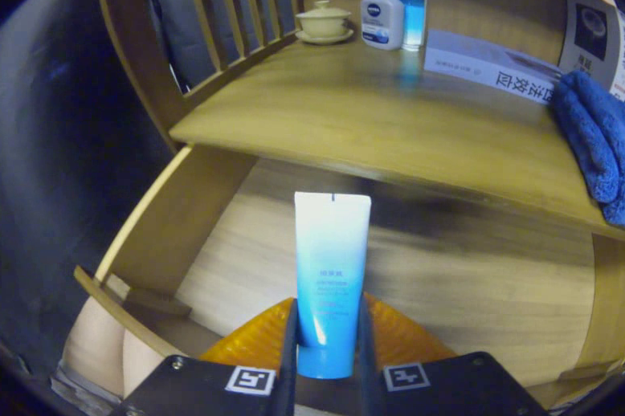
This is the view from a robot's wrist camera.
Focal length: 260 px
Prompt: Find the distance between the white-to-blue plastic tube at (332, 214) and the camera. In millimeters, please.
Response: 125 millimeters from the camera.

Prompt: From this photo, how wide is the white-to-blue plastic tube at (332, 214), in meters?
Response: Maybe 0.032 meters.

